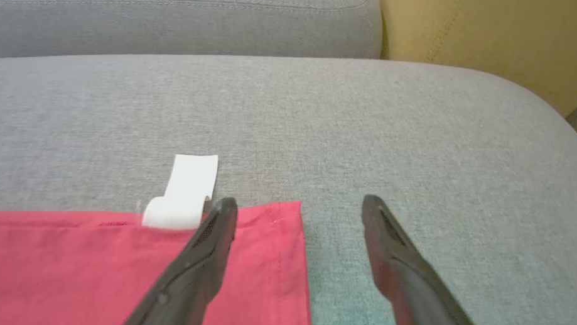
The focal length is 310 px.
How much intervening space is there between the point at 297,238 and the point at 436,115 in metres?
0.159

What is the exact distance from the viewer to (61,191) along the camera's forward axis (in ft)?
0.544

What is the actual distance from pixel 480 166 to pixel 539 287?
0.083 m

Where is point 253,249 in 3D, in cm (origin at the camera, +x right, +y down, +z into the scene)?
(-1.7, 4.3, 15.0)

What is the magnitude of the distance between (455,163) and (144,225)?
196mm

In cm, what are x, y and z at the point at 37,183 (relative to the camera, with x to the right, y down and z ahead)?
(-13.7, 1.1, 16.8)

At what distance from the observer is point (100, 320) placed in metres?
0.127

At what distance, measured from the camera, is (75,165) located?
0.584 feet

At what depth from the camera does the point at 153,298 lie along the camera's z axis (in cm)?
6.7

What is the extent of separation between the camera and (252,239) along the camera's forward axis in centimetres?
15.4

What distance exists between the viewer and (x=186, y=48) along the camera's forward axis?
40.0cm

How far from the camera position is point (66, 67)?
9.62 inches

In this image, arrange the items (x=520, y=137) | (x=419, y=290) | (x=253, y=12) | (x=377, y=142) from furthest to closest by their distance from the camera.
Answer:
(x=253, y=12) > (x=520, y=137) > (x=377, y=142) > (x=419, y=290)

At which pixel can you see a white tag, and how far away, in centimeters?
(186, 190), 17.3 centimeters

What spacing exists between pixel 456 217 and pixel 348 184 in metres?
0.067

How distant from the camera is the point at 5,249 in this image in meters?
0.141

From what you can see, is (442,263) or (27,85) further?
(27,85)

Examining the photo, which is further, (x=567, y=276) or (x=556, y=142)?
(x=556, y=142)
